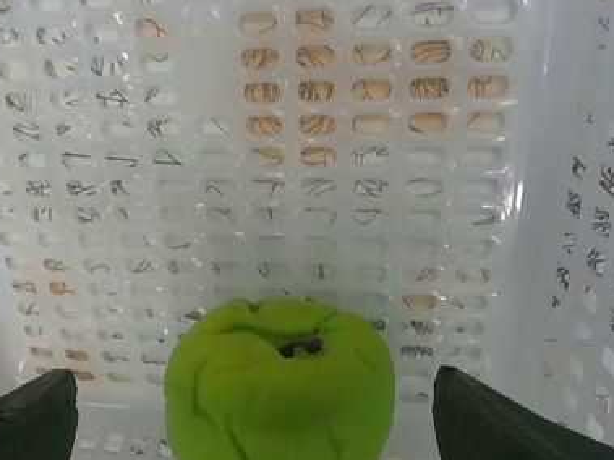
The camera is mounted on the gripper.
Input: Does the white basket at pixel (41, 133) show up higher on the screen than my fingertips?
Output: yes
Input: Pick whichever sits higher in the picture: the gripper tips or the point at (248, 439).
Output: the gripper tips
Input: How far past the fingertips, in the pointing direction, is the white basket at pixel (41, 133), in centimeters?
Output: 9.3 cm
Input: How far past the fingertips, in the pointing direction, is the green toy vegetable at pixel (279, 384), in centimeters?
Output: 0.7 cm
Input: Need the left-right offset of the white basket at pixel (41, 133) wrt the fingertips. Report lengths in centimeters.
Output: 7.0 cm to the left
